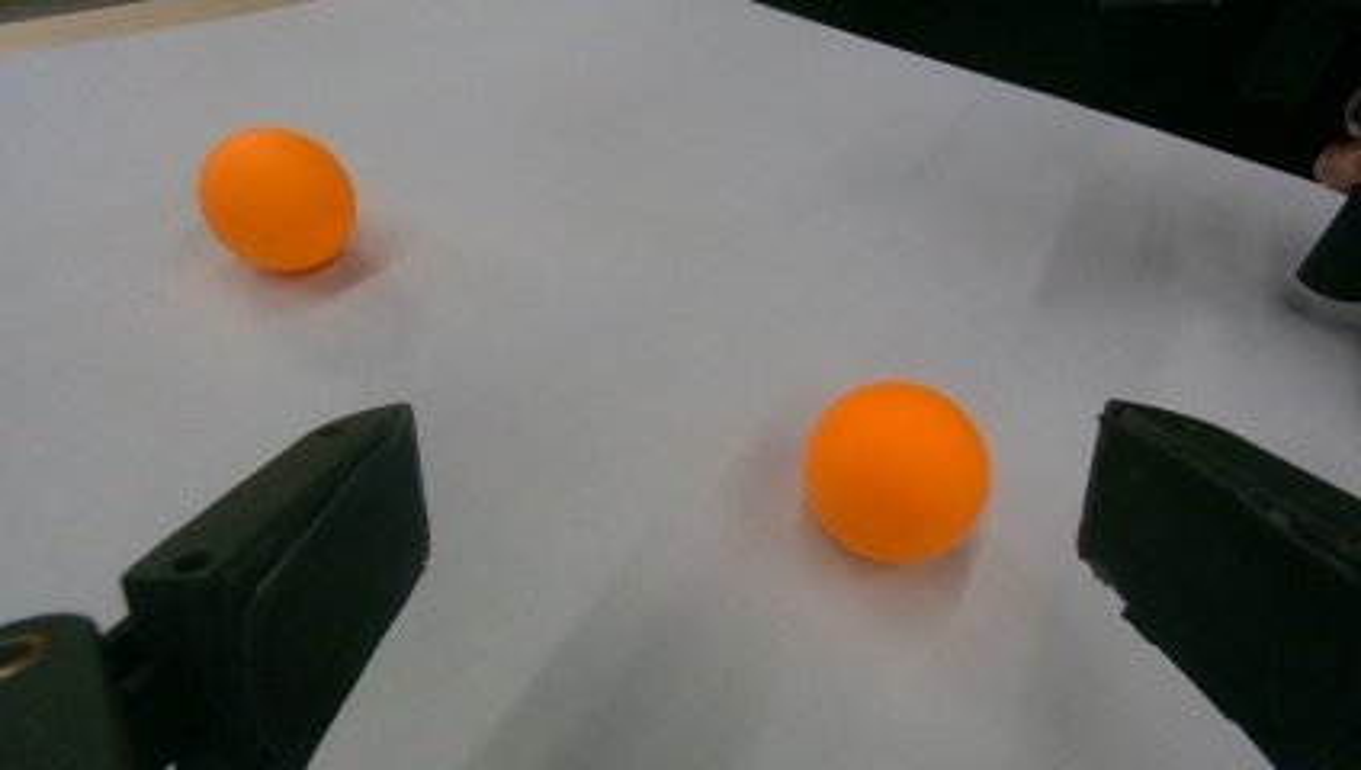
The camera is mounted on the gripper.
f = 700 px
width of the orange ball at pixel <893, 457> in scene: 3.7 centimeters
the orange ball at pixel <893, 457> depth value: 14.1 centimeters
